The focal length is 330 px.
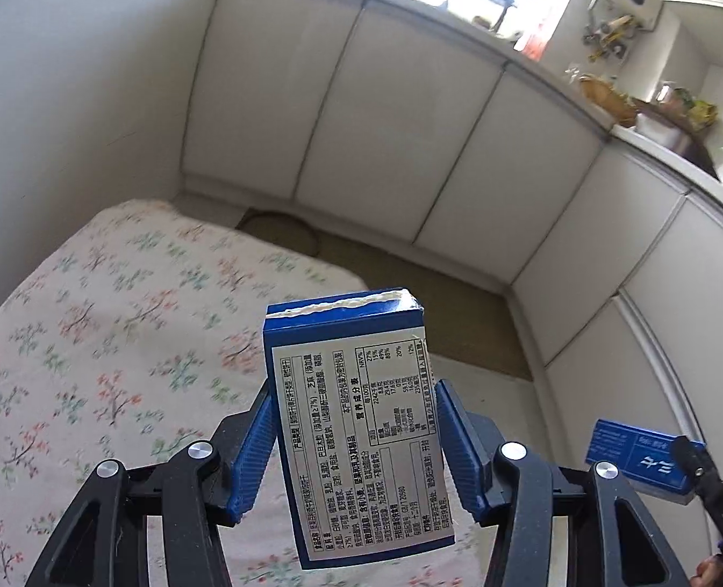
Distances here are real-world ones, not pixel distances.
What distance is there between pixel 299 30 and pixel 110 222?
66.0cm

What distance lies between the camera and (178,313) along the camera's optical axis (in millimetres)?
331

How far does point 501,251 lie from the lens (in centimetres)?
103.5

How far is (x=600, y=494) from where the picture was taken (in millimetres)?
50

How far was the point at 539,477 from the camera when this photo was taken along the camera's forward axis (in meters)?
0.06

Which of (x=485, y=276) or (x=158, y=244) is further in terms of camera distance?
(x=485, y=276)

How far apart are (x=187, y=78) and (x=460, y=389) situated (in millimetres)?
1121

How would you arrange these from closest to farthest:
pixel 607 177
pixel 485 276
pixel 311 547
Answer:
1. pixel 311 547
2. pixel 607 177
3. pixel 485 276

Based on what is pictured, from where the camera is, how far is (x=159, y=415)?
0.25m

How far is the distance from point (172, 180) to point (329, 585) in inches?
42.47

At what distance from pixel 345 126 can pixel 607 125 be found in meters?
0.79

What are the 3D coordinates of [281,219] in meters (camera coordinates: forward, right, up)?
(1.035, -0.256, 0.241)

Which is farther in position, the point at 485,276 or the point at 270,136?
the point at 485,276

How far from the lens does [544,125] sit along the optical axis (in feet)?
2.47

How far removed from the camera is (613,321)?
62.3cm

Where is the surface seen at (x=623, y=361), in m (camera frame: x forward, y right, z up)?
(0.558, 0.586, -0.145)

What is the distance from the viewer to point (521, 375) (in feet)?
2.95

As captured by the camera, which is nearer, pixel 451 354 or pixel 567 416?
pixel 567 416

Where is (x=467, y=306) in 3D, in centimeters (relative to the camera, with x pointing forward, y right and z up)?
(105.0, 34.7, -4.2)

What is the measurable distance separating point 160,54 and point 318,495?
887mm

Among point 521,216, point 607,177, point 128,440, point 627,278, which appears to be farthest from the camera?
point 521,216

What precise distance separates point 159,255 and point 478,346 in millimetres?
847

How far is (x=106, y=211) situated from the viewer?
416 mm
